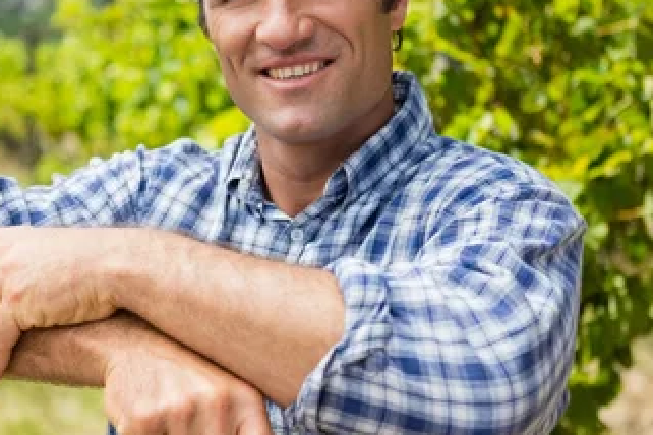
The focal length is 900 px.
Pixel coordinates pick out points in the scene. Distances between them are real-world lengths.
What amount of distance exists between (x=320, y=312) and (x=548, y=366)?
30 centimetres

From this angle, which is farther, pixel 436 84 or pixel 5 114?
pixel 5 114

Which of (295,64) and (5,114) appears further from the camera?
(5,114)

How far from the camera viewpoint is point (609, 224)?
3117 millimetres

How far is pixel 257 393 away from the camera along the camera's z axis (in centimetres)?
110

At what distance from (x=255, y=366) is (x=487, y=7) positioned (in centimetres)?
238

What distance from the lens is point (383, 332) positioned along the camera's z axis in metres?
1.09

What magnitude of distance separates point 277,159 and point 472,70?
149cm

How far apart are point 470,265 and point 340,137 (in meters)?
0.48

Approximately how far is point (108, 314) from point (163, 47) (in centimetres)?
542

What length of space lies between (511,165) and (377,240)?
0.82ft

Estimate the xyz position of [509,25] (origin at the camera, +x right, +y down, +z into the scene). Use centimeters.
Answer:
(62, -66, 321)

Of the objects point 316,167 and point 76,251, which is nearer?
point 76,251

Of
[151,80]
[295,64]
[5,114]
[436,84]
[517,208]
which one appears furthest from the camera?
[5,114]

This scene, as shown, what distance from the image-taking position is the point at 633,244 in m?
3.12

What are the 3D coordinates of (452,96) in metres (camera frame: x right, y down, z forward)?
(0.39, -0.38, 2.90)

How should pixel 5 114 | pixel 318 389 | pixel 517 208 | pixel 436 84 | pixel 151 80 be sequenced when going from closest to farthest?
pixel 318 389
pixel 517 208
pixel 436 84
pixel 151 80
pixel 5 114

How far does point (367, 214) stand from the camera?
62.2 inches

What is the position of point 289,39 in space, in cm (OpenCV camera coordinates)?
(-6, -31, 156)

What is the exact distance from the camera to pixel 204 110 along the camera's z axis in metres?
5.38

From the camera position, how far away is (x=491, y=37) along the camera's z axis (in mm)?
3284

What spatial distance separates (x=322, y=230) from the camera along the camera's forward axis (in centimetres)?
163

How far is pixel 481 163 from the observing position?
1495 millimetres
